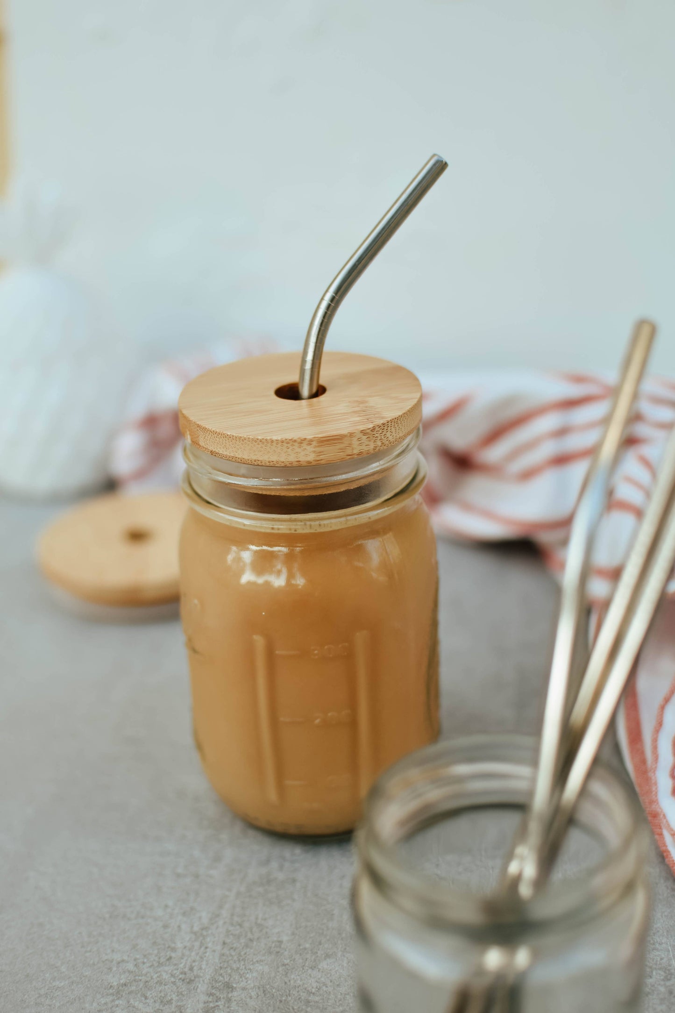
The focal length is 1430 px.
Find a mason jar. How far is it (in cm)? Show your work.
Pixel: (306, 595)
Endpoints: (294, 360), (310, 831)
Span in the image = sqrt((310 - 294)^2 + (831 - 360)^2) = 471 px
Real span ≈ 15.2 cm
Depth = focal length * real span / span in the image = 1430 * 15.2 / 471 = 46.1 cm
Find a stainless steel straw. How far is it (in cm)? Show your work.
Pixel: (575, 612)
Endpoints: (522, 900), (635, 324)
Span in the image = sqrt((635 - 522)^2 + (900 - 324)^2) = 587 px
Real span ≈ 13.4 cm
Depth = focal length * real span / span in the image = 1430 * 13.4 / 587 = 32.6 cm
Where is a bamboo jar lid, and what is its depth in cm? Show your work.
Pixel: (298, 424)
Endpoints: (180, 417), (421, 404)
Span in the image = sqrt((421 - 180)^2 + (417 - 404)^2) = 241 px
Real span ≈ 7.4 cm
Depth = focal length * real span / span in the image = 1430 * 7.4 / 241 = 43.9 cm
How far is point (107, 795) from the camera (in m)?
0.535
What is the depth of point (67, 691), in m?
0.611
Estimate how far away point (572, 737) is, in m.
0.334
